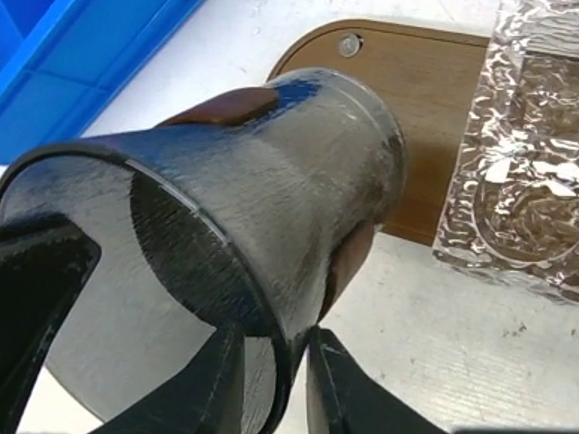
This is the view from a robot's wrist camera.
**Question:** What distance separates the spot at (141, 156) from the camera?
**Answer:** 11.7 cm

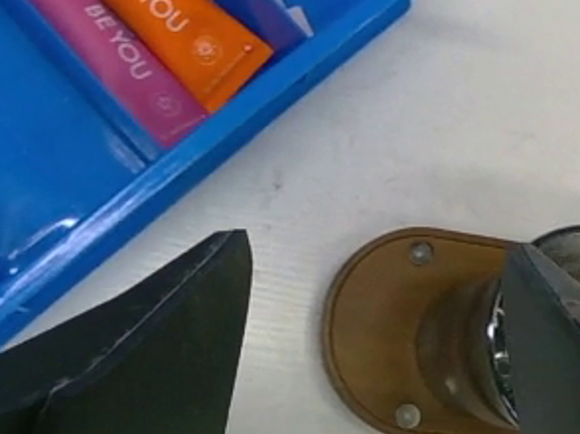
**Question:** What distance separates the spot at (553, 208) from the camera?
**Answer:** 41.8 cm

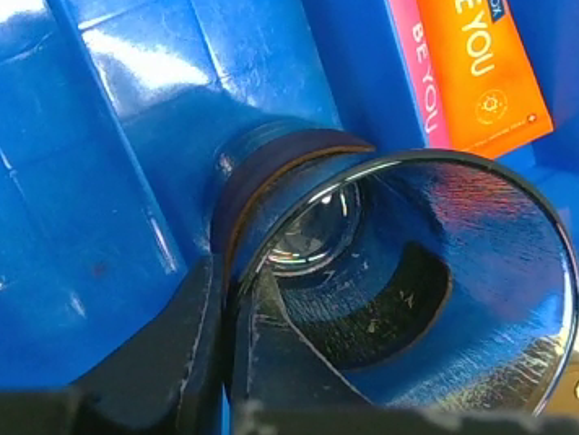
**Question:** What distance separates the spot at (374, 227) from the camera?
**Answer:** 20.1 cm

